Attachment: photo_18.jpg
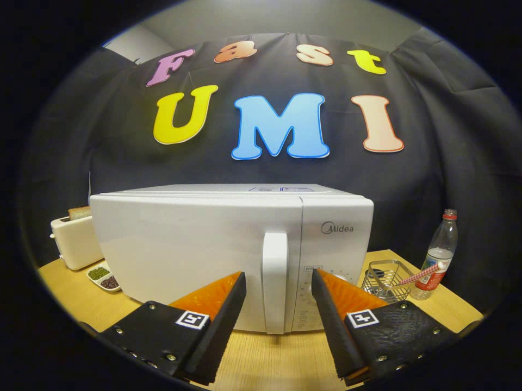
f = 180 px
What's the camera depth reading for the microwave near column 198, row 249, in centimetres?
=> 14.6 centimetres
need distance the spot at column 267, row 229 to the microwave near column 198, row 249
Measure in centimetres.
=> 6.7 centimetres
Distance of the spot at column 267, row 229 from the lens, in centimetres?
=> 13.7 centimetres
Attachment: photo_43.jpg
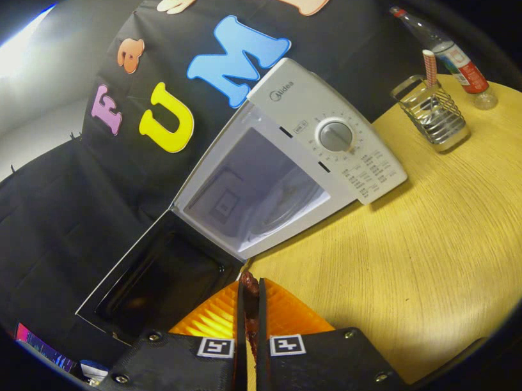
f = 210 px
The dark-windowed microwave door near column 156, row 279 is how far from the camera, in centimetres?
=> 31.2 centimetres
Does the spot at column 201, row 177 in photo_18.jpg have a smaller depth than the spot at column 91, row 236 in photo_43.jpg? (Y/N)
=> Y
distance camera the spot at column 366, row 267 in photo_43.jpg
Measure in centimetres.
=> 20.2 centimetres
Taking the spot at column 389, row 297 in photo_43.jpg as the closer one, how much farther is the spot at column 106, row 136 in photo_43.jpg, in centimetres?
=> 84.0 centimetres
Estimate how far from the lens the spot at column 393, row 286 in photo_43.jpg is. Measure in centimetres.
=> 15.4 centimetres
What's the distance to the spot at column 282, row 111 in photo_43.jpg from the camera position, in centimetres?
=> 21.5 centimetres
